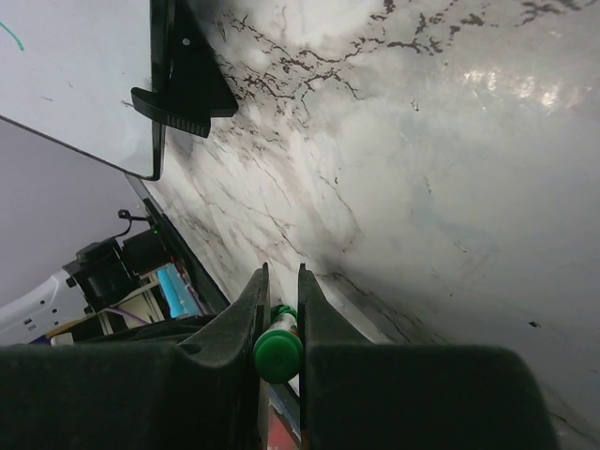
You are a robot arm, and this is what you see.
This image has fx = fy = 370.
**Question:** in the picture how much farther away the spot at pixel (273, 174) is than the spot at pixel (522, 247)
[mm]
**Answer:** 82 millimeters

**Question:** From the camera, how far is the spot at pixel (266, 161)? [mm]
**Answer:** 152 millimeters

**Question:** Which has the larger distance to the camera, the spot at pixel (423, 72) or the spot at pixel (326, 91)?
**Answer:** the spot at pixel (326, 91)

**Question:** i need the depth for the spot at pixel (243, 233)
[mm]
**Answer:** 230 millimeters

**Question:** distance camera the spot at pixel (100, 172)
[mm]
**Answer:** 752 millimeters

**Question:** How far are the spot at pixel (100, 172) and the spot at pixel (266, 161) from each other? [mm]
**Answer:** 727 millimeters

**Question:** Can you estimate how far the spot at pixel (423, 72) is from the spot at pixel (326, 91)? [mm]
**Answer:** 33 millimeters

